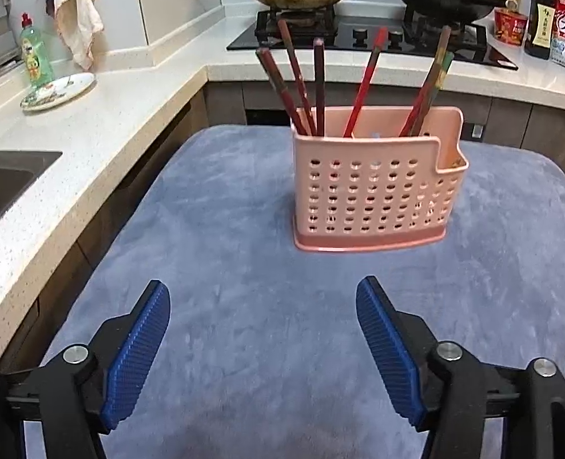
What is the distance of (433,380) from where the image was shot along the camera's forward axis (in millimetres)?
71

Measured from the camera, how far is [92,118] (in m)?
0.559

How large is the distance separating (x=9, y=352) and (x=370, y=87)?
79.2cm

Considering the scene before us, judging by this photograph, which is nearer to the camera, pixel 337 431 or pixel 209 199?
pixel 337 431

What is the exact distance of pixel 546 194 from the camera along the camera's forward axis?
0.448m

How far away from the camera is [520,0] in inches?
34.21

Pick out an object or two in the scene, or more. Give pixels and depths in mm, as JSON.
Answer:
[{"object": "blue-grey cloth", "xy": [260, 391], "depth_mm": 285}, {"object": "pink perforated holder", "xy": [377, 191], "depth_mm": 337}]

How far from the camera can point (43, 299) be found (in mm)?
340

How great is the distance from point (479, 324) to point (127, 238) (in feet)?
1.388

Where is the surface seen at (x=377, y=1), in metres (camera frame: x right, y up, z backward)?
(0.357, 0.801, -1.034)

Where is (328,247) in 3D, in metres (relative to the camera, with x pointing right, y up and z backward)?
(0.052, -0.021, -0.397)

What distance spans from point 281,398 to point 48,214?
0.342 m

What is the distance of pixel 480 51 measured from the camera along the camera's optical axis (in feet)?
2.482

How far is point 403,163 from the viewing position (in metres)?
0.314

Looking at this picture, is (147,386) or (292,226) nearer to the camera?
(147,386)

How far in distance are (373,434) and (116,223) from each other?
1.460 ft

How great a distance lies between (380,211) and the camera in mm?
356

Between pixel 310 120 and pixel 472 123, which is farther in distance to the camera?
pixel 472 123
